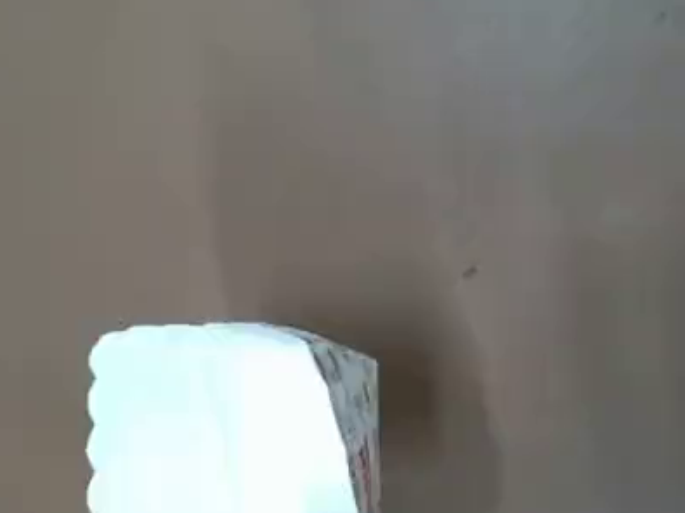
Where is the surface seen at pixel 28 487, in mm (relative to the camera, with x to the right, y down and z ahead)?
(-140, 104, 307)

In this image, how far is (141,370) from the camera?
0.185 metres

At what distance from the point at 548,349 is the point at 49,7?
0.211 m

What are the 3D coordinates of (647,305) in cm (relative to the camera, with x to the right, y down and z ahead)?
(9.3, 1.5, 19.6)

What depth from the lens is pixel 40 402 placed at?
11.60 inches

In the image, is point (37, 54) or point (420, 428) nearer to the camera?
point (420, 428)

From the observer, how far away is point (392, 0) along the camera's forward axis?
0.211 m

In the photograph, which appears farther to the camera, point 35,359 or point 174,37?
point 35,359

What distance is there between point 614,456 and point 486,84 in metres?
0.126

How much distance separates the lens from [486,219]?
211 millimetres

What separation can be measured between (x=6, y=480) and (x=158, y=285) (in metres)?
0.133

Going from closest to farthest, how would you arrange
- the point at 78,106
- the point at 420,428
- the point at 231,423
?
the point at 231,423 < the point at 420,428 < the point at 78,106

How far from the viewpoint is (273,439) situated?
171 millimetres

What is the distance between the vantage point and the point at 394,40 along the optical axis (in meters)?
0.213

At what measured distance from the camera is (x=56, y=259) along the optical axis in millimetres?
277

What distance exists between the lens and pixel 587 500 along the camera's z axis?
8.39 inches

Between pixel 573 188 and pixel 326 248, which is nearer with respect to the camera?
pixel 573 188

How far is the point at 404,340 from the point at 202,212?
86 millimetres

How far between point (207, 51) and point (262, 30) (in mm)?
22

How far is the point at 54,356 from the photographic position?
0.942ft

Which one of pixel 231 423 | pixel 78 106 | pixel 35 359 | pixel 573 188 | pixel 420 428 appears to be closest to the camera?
pixel 231 423

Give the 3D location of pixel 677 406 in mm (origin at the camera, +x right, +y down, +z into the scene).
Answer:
(105, 47, 197)
